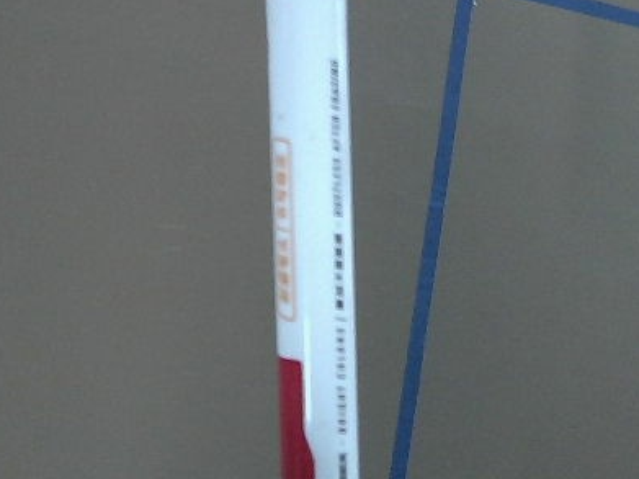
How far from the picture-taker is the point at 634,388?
50.1cm

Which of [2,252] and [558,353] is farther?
[558,353]

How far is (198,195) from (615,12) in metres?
0.288

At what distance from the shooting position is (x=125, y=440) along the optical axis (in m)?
0.412

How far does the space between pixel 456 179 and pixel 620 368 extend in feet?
0.535

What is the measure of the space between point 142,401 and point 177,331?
0.042m

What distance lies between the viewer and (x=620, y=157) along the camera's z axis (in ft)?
1.611

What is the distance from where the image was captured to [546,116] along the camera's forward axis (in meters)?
0.475

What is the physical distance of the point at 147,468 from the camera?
41.6 centimetres

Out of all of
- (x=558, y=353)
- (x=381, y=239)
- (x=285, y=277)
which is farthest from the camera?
(x=558, y=353)

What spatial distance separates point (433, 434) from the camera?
0.464 metres

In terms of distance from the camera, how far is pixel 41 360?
0.398 metres

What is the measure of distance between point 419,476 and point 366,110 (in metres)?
0.218

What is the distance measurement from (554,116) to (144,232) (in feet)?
0.853

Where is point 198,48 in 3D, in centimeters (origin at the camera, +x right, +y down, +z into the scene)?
(-6.7, -10.6, 41.3)

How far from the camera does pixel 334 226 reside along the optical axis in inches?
5.37

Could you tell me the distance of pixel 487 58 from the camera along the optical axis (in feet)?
1.517

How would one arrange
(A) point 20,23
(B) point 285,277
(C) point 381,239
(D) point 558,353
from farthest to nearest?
(D) point 558,353 → (C) point 381,239 → (A) point 20,23 → (B) point 285,277

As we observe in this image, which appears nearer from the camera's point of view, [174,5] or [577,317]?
[174,5]

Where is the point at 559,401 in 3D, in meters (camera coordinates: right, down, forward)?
(0.148, 0.099, 0.486)

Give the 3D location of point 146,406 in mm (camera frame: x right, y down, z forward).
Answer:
(-95, 91, 415)

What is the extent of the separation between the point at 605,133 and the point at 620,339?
0.427 feet

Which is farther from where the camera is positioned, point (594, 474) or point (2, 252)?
point (594, 474)
